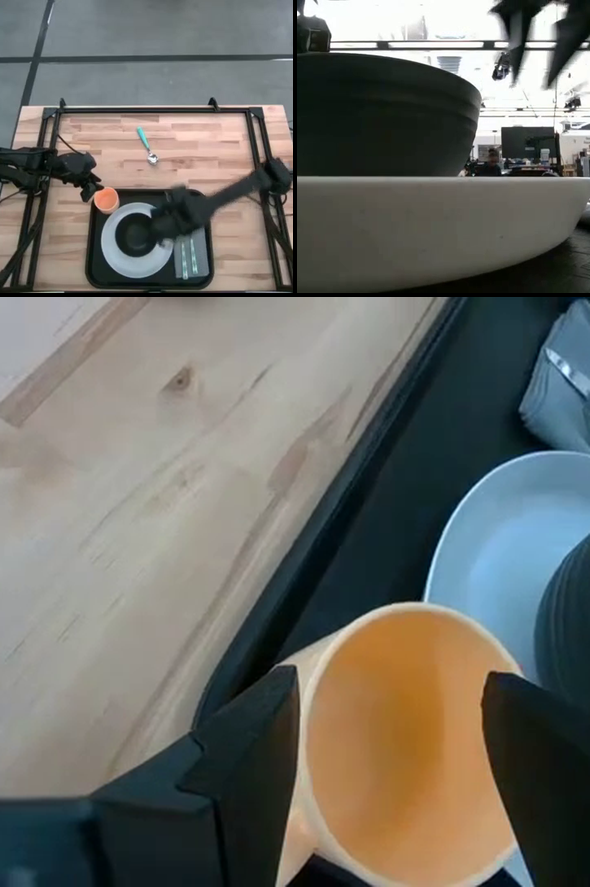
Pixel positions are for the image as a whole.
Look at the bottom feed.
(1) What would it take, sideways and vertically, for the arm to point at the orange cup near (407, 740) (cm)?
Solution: right by 1.7 and down by 8.2
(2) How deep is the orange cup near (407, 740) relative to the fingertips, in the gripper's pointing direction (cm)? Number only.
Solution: 10.0
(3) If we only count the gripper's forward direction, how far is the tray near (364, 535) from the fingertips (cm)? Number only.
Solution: 17.7
